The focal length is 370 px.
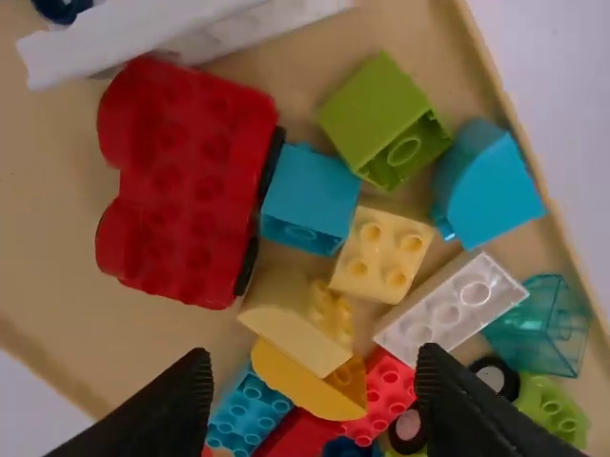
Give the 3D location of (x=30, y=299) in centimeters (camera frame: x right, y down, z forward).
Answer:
(-15.2, 3.6, 19.8)

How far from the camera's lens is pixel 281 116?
0.146 metres

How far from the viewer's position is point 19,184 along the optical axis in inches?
6.58

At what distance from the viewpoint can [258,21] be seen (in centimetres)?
12.6

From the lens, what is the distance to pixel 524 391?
0.183 m

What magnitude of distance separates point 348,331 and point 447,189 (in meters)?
0.075

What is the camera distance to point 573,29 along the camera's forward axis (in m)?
0.128

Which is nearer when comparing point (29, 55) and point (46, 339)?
point (29, 55)

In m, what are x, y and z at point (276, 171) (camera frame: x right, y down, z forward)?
(-0.013, -0.021, 0.132)

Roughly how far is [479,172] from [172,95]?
10.3cm

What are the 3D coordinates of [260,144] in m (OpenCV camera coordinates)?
(-0.018, -0.030, 0.126)

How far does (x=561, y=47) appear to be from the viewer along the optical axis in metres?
0.130

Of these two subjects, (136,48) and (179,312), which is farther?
(179,312)

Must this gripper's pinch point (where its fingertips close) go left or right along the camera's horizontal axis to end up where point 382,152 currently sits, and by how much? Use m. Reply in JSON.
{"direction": "right", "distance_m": 0.024}

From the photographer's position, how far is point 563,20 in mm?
127

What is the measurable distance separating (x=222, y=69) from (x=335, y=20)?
0.045m

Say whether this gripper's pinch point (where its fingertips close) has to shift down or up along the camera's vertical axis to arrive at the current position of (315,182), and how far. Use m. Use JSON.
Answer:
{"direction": "up", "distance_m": 0.052}

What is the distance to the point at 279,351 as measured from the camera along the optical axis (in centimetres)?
16.1

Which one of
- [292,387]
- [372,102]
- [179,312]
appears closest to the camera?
[372,102]

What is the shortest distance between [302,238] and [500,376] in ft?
0.431

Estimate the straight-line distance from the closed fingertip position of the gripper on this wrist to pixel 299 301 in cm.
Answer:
6.2

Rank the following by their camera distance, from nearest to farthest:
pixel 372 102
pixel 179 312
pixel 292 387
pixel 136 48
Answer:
pixel 136 48, pixel 372 102, pixel 292 387, pixel 179 312

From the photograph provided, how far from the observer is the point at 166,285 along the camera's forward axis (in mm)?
151

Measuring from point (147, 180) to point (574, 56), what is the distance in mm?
158

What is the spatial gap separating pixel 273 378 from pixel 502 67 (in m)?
0.158

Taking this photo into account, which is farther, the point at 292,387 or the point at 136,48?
the point at 292,387

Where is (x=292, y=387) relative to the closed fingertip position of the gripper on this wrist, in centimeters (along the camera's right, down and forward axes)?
(-1.0, 3.7, 7.6)
